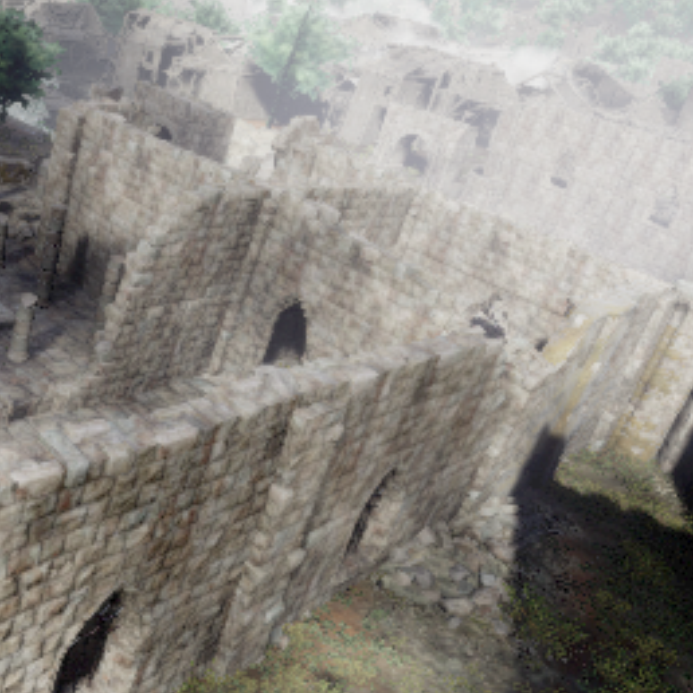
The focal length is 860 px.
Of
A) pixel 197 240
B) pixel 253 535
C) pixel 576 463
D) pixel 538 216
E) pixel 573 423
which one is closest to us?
pixel 253 535

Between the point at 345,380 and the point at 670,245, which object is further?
the point at 670,245

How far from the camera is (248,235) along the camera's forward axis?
27964 mm

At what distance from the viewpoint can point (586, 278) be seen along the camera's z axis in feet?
108

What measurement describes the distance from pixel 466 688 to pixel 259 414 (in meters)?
9.10

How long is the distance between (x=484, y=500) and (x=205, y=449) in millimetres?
14354

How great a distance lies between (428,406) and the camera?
20.0 metres

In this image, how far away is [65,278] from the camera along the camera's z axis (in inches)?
1342

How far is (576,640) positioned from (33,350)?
17.9m

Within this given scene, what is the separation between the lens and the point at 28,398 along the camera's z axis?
2474 cm

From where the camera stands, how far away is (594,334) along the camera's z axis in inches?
1066

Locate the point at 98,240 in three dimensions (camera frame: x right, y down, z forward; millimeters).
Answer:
(-9858, -4254, 32850)

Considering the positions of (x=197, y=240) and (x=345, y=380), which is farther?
(x=197, y=240)

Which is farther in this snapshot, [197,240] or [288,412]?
[197,240]

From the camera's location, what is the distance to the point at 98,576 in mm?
12682

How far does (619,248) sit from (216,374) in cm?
4937

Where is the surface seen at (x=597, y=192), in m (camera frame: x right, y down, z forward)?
(18.38, -11.97, 72.22)

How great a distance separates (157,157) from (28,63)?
3067 centimetres

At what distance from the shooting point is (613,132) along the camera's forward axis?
71.4 meters

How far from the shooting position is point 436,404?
20.3 m

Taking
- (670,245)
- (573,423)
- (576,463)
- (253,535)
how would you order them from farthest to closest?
(670,245)
(576,463)
(573,423)
(253,535)

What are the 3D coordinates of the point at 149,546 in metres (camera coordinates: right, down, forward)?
(-3.16, 3.18, 13.38)

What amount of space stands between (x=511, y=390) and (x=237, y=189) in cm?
991
